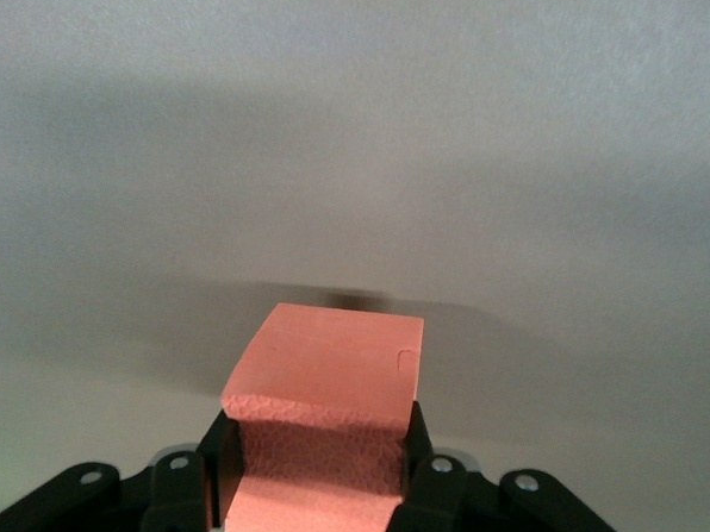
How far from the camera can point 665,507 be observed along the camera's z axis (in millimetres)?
248

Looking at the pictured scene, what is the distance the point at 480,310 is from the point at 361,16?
0.439ft

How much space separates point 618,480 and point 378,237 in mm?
185

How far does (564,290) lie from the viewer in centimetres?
20.7

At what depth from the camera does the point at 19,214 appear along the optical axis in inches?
8.48

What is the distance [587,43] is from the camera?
169mm

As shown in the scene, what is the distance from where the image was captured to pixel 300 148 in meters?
0.192

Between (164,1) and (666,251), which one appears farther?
(666,251)

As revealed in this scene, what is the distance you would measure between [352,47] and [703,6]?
0.409 feet

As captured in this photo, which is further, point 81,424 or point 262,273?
point 81,424

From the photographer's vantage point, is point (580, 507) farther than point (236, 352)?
No

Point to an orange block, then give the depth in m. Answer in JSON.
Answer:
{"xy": [323, 382], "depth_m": 0.145}

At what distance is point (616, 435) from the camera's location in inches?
9.19

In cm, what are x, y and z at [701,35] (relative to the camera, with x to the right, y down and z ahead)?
(12.4, -8.3, 16.5)

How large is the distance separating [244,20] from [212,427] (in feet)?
0.486

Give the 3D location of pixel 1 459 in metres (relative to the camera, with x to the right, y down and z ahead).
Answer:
(-0.215, 0.118, 0.278)

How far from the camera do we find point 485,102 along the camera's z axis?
180 mm

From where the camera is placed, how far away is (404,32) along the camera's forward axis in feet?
0.568
